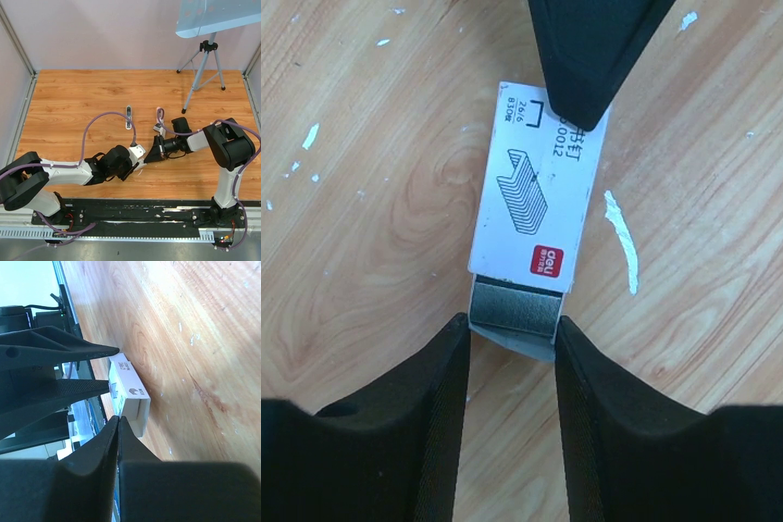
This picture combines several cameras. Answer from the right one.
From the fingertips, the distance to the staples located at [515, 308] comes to one centimetre.
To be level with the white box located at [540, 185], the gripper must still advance two centimetres.
